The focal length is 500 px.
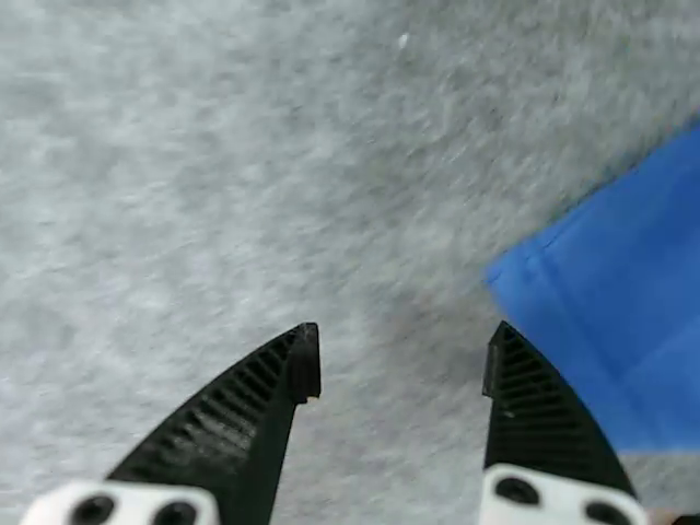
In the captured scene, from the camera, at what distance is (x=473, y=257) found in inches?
6.19

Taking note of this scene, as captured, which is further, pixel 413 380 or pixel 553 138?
pixel 413 380

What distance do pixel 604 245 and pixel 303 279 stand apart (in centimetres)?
9.2

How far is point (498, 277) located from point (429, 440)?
73mm

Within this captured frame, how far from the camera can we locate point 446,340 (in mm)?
171

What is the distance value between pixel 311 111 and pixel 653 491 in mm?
201

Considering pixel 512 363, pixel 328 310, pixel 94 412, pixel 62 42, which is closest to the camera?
pixel 512 363

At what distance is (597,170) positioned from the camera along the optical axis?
0.474 feet

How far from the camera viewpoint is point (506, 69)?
0.134 metres

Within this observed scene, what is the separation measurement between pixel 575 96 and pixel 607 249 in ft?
0.152

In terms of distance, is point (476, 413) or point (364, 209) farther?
point (476, 413)

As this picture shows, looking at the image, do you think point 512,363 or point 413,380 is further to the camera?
point 413,380

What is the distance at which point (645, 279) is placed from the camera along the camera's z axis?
0.150 m

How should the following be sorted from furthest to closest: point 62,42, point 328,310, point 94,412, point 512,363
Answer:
point 94,412, point 328,310, point 62,42, point 512,363

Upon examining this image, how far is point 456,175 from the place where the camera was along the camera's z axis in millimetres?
146

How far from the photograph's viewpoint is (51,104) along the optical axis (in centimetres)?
14.1

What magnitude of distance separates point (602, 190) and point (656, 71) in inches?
1.33

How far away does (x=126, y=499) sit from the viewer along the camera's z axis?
2.87 inches

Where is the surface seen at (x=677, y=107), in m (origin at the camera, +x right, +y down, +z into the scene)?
(0.093, -0.041, 0.136)

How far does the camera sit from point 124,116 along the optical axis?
0.142 m

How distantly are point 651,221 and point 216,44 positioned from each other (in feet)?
0.433

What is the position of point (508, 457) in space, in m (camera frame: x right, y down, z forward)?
(0.029, 0.034, 0.086)

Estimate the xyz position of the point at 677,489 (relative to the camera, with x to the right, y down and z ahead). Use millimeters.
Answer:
(137, 94, 199)
